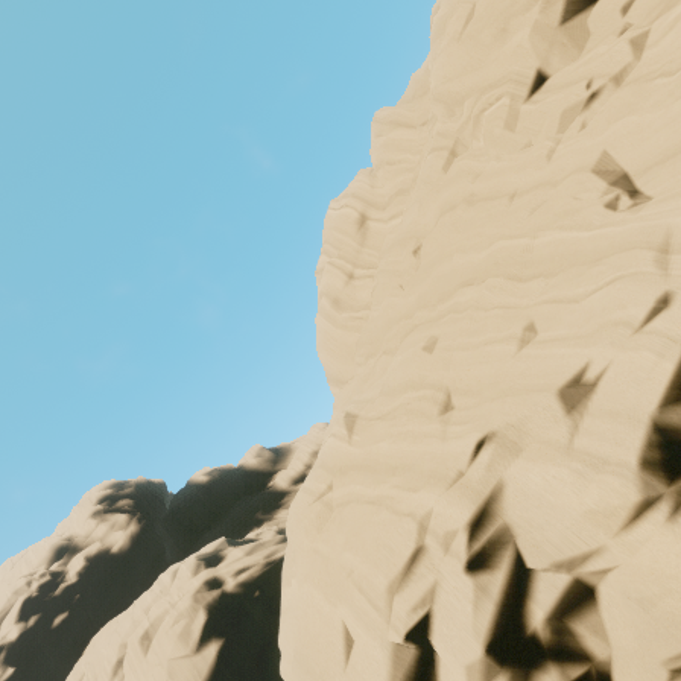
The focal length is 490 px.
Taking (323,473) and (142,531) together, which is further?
(142,531)

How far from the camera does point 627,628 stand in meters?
8.61

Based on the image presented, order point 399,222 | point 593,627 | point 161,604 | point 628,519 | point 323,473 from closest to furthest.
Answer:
point 628,519
point 593,627
point 323,473
point 399,222
point 161,604

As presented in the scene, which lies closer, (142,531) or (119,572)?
(119,572)

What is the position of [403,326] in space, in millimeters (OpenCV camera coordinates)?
(2132, -543, 16863)

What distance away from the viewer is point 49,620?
5982cm

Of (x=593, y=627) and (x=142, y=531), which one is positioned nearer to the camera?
(x=593, y=627)

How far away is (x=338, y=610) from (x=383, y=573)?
77.3 inches

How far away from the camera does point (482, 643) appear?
30.4 ft

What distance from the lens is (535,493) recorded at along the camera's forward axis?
30.2 feet

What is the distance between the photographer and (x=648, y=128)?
41.4 ft

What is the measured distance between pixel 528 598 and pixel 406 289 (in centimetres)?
1131

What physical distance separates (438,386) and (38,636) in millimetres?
69481

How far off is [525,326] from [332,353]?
44.0 feet

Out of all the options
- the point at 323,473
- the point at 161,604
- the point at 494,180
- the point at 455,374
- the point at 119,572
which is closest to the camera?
the point at 455,374

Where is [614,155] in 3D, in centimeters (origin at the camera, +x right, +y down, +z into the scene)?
(731, -498, 1316)

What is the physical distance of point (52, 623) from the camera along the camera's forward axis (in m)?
59.1

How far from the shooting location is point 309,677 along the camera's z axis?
11.6 metres

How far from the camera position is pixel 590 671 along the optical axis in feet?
30.0

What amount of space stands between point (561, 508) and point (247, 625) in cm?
4877

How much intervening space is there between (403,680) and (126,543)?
229 ft

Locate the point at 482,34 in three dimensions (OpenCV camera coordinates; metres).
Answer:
(4.99, -10.85, 16.91)

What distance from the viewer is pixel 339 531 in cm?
1217
